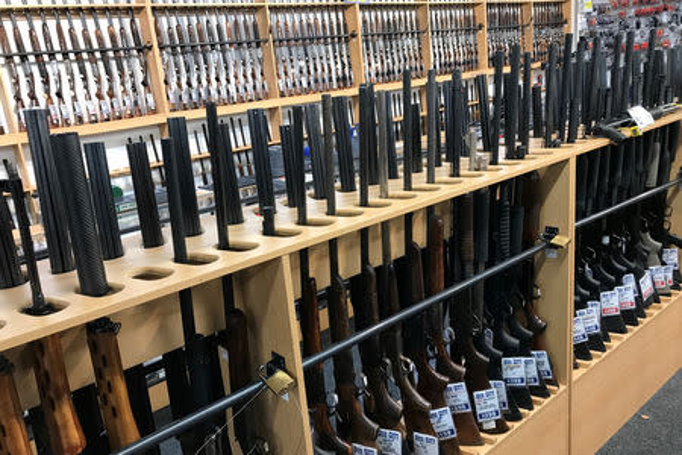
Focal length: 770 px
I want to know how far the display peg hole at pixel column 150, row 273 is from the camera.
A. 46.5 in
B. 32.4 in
A. 46.5 in
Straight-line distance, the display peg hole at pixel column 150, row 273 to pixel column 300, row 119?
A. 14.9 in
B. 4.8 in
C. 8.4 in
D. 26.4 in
A. 14.9 in
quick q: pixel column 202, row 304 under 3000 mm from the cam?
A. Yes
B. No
A. Yes
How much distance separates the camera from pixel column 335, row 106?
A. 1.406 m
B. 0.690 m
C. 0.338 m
A. 1.406 m
